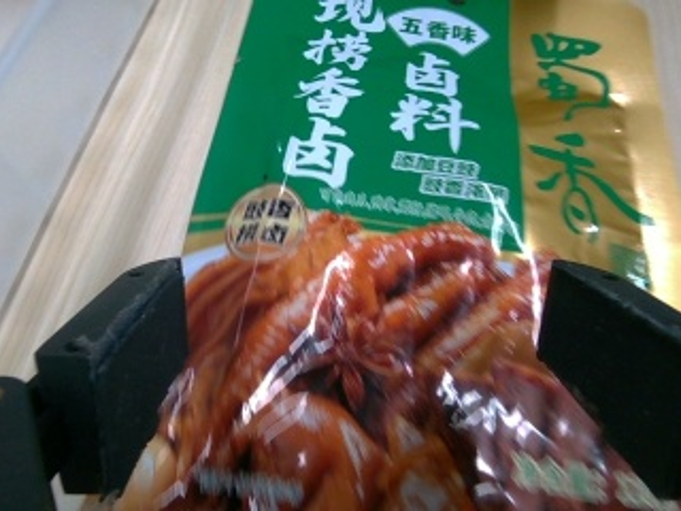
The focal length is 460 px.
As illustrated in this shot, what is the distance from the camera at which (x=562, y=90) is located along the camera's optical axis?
0.578 feet

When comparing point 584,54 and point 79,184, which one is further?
point 584,54

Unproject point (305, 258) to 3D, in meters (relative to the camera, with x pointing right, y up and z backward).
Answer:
(-0.010, -0.001, -0.133)

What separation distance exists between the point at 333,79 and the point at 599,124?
98 millimetres

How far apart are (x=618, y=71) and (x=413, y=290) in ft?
0.435

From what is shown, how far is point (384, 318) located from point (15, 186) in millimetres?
122

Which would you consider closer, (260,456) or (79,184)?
(260,456)

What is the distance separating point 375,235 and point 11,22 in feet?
0.549

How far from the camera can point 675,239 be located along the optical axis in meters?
0.156

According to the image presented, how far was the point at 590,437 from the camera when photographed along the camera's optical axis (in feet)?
0.389

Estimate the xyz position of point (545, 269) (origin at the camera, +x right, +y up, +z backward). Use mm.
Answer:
(61, -4, -139)

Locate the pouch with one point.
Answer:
[384, 213]

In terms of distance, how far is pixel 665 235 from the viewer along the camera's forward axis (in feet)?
0.509

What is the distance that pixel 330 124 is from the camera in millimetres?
156

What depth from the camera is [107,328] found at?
0.066 m

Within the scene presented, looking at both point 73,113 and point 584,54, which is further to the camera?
point 584,54

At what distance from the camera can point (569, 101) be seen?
0.174 m

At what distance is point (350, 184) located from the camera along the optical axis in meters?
0.146
